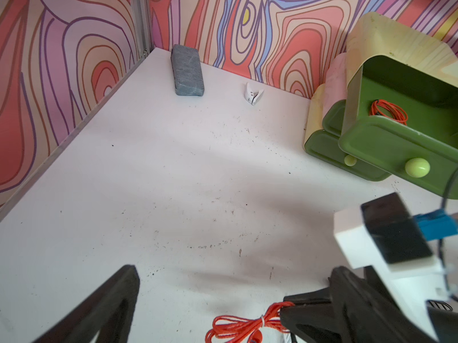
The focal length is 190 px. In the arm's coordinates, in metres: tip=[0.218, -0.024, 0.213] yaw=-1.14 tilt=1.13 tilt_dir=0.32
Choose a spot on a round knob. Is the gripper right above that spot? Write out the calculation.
Round knob: at (418, 167)
Spot straight below the gripper: (201, 305)
Gap right in the image ~ 0.239 m
Gap up in the image ~ 0.129 m
Image right, in the arm's axes = (cos(yaw), sin(yaw)) = (cos(-1.14), sin(-1.14)) = (0.418, -0.909)
Image up, in the arm's axes = (-sin(yaw), cos(yaw)) = (0.909, 0.418)
Move = gap right * image right + gap up * image up = 0.239 * (0.418, -0.909) + 0.129 * (0.909, 0.418) = (0.217, -0.163) m
New position = tip + move = (0.218, -0.024) + (0.217, -0.163) = (0.435, -0.187) m
Distance to move = sqrt(0.217**2 + (-0.163)**2) = 0.271 m
Lined up (within 0.02 m)? 0.271 >= 0.02, so no
